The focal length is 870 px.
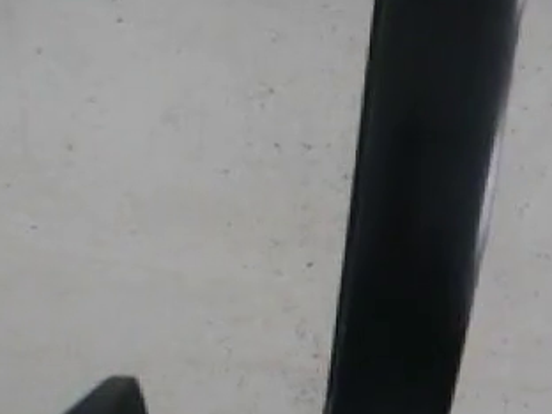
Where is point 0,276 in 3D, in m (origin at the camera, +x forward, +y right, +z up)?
(0.197, -0.059, -0.015)

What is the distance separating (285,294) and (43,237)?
53 millimetres

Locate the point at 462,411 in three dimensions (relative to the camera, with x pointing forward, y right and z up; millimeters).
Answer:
(194, 42, -46)

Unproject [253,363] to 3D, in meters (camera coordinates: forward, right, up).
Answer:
(0.196, -0.005, -0.035)

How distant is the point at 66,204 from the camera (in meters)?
0.19

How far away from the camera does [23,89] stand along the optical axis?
0.19 m

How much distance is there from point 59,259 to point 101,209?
0.048ft

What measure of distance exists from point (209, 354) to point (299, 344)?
2.0 cm

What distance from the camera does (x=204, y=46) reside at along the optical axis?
0.18 meters

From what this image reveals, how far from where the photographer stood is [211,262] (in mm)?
192

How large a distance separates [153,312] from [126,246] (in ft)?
0.05

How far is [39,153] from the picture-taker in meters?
0.19

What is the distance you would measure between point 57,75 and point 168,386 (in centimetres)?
7.2

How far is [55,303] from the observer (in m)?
0.20

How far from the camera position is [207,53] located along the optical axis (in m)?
0.18

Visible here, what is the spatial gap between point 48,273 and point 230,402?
49 mm

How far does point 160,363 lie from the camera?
7.80 inches

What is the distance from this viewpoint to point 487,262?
0.19 m
